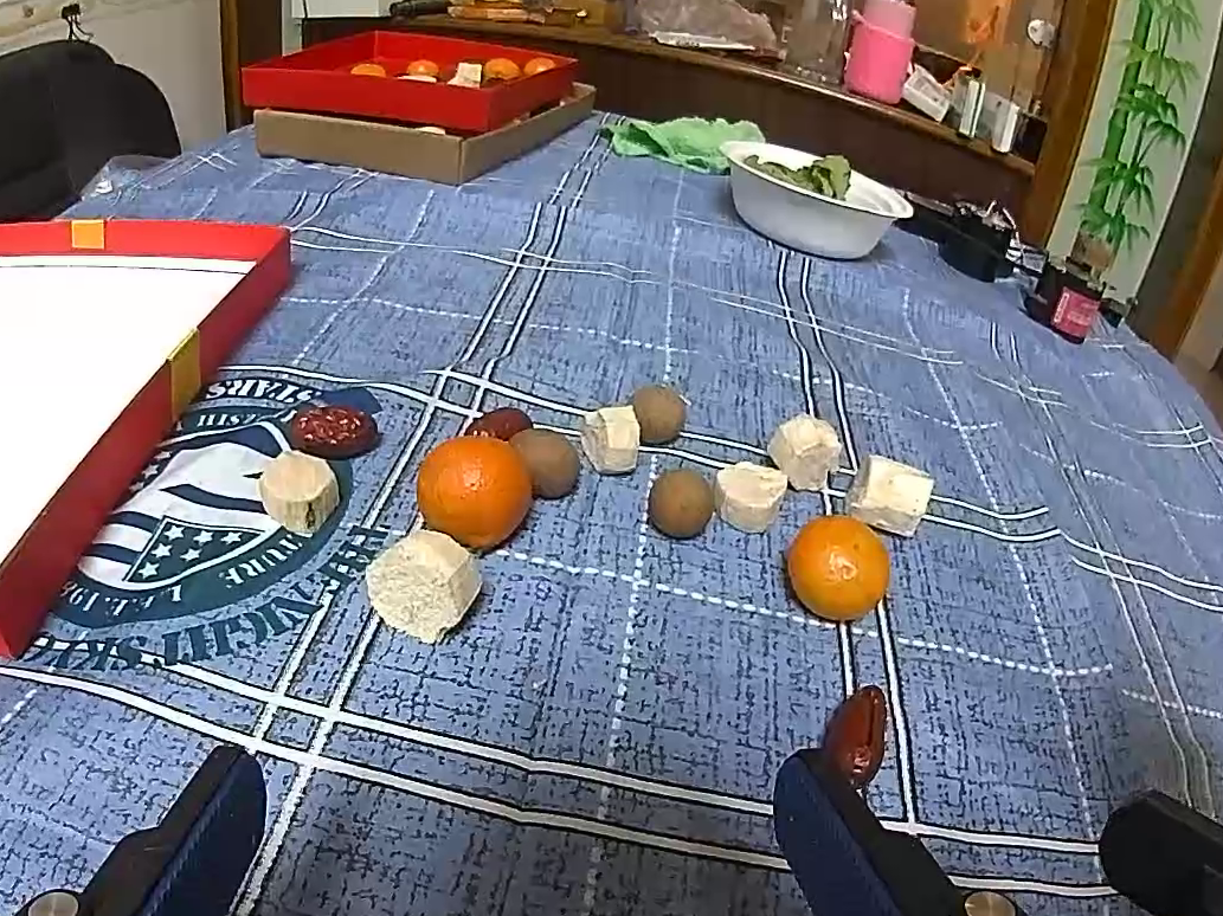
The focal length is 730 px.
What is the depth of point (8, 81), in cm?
82.4
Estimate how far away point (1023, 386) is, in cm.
36.1
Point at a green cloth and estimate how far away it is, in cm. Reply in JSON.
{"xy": [690, 142], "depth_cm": 58.4}
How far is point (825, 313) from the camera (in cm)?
38.5
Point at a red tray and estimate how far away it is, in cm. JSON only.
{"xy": [315, 78], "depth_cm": 48.5}
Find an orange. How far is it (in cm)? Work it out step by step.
Position in the image: (474, 484)
Opposite edges: (423, 462), (526, 515)
Span in pixels = sqrt((526 - 423)^2 + (515 - 462)^2) = 116 px
Actual span: about 3.5 cm
Depth = focal length * actual span / span in pixels = 730 * 3.5 / 116 = 22.0 cm
